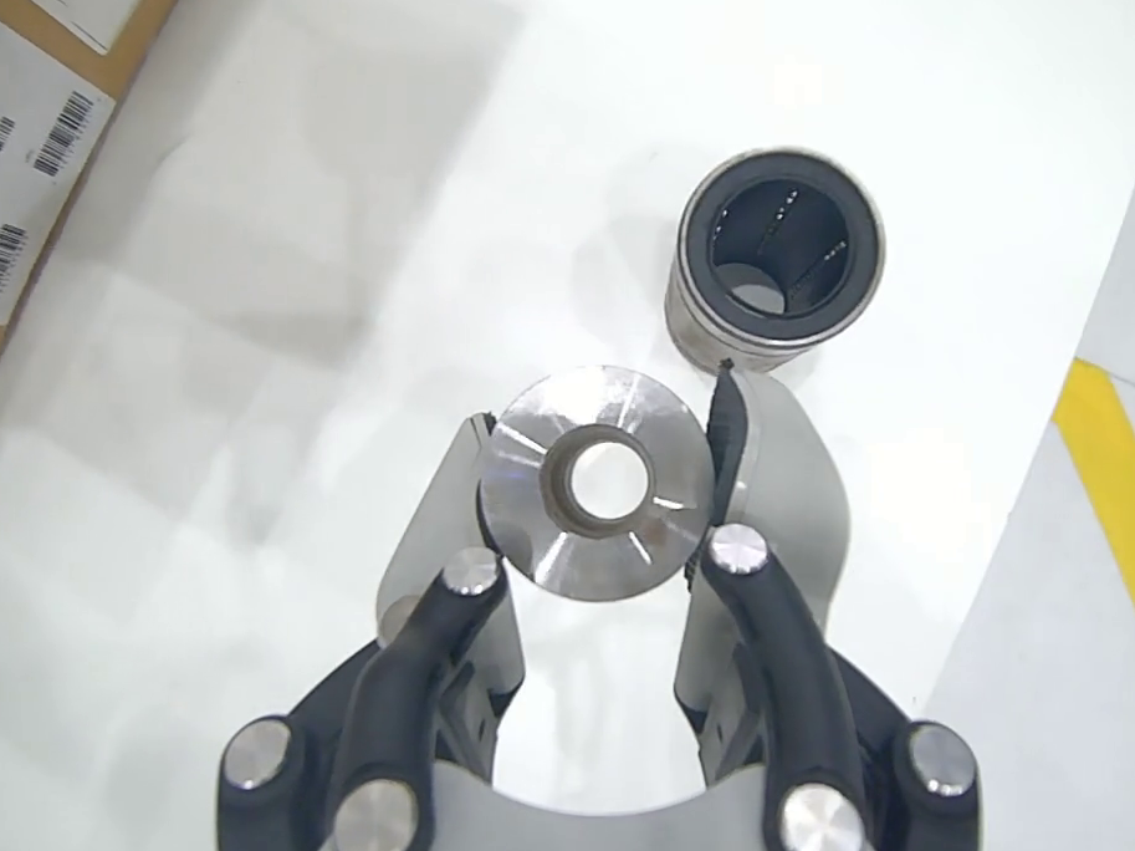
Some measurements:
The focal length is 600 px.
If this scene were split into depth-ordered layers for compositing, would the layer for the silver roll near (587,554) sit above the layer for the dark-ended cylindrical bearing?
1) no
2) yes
2)

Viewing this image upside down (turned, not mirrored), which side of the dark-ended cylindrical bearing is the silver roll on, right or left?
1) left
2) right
2)

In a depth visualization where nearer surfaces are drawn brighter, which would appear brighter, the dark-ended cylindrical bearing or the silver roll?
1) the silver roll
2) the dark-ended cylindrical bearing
1)

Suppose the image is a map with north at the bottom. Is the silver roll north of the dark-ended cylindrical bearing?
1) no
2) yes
2)

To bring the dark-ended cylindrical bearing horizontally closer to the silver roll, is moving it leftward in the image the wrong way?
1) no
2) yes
1)

